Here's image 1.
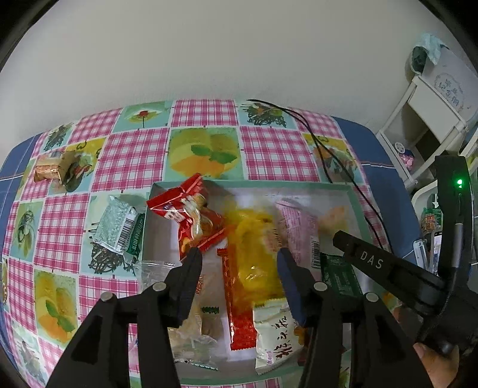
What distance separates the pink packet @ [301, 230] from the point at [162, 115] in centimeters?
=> 30.7 cm
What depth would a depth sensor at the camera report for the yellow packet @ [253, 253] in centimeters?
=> 15.0 cm
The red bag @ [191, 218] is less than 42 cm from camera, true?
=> yes
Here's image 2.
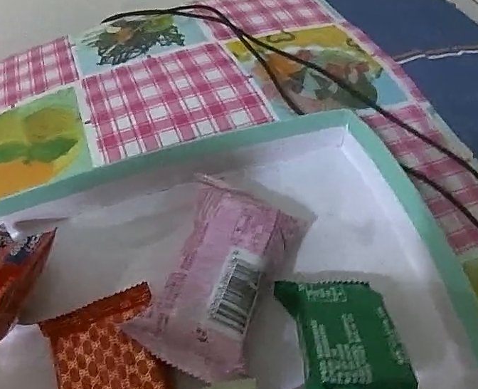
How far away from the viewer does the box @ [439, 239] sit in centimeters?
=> 21.5 cm
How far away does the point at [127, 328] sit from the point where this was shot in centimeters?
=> 18.7 cm
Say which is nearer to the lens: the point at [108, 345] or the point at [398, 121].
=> the point at [108, 345]
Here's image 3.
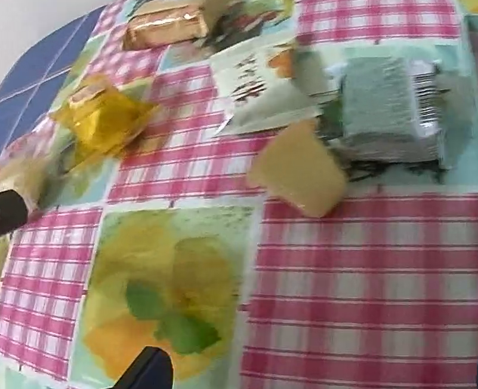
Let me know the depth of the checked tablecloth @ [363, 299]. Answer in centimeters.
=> 15.2 cm
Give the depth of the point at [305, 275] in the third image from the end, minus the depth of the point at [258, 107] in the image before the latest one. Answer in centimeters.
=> -22.5 cm
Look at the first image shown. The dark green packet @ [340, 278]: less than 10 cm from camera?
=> no
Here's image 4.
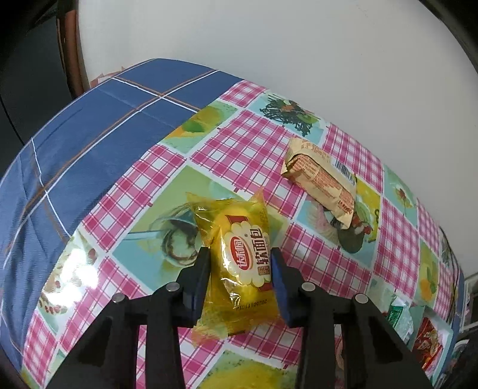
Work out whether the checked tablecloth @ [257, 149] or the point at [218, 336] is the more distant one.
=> the checked tablecloth @ [257, 149]
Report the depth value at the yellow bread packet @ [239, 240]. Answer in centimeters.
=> 10.8 cm
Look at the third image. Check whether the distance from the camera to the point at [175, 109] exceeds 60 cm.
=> no
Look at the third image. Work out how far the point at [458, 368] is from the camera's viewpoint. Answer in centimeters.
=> 12.0 cm
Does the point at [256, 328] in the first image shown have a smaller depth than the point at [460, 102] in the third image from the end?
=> yes
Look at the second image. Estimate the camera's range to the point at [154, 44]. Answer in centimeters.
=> 36.9 cm
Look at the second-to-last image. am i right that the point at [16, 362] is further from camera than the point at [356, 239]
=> yes
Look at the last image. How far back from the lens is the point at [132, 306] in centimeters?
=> 6.5 cm
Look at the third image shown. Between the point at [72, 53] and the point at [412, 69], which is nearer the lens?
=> the point at [412, 69]
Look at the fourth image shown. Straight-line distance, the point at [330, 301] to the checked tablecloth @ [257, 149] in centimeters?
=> 17.7 cm
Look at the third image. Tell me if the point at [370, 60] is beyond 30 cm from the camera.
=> no
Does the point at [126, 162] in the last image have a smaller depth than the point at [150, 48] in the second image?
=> yes
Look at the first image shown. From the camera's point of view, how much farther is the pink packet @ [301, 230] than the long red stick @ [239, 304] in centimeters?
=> 3.4 cm
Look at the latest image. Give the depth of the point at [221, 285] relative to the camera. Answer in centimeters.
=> 10.2 cm
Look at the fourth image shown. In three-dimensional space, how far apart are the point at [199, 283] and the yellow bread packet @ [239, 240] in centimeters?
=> 3.7 cm
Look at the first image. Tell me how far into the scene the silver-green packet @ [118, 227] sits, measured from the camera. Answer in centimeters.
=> 17.7 cm
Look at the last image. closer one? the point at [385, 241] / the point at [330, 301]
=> the point at [330, 301]
